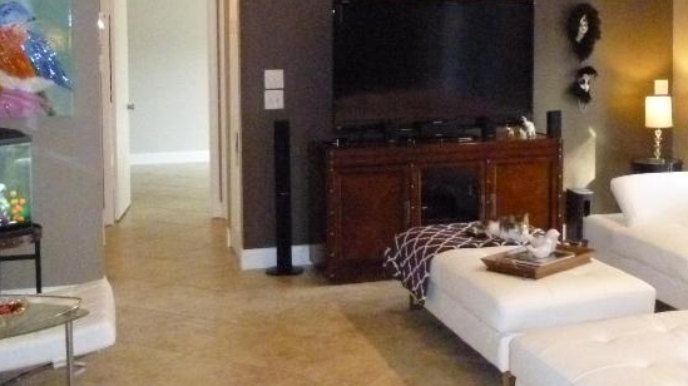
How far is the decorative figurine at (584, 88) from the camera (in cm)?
699.5
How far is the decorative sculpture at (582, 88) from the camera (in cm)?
699.5
